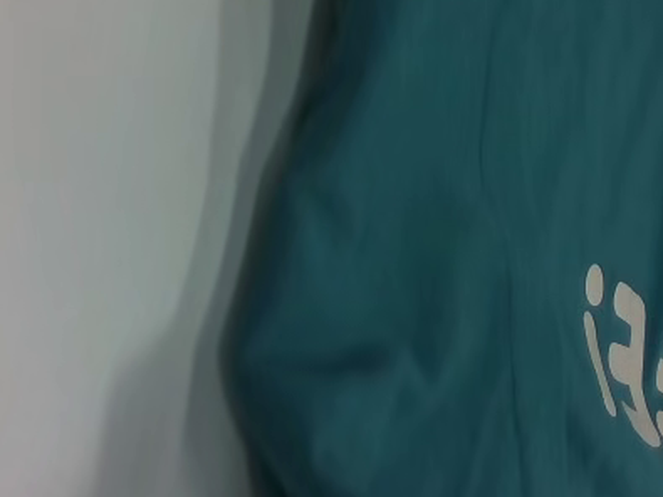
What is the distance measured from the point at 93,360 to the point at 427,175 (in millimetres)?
96

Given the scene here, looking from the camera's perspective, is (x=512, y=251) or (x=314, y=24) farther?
(x=512, y=251)

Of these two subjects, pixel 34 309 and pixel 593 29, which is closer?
pixel 34 309

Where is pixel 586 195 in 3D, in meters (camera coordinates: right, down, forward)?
(0.080, -0.017, 0.320)

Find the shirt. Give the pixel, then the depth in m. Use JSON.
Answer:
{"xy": [524, 197], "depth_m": 0.281}

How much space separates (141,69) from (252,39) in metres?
0.031

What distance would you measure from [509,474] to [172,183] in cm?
12.9

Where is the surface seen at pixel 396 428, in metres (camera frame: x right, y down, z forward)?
(0.014, 0.039, 0.217)

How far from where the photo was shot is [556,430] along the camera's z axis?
0.281m

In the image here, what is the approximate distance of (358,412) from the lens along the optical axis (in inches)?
8.06

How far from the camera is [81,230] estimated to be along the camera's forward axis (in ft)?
0.549

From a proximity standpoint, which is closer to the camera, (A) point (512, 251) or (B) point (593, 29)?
(A) point (512, 251)

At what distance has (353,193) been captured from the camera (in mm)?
212

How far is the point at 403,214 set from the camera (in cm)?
22.6

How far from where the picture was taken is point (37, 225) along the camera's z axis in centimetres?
16.1

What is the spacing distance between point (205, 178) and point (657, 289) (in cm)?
22.5

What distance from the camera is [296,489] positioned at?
18.8 cm

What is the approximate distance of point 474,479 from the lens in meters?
0.249
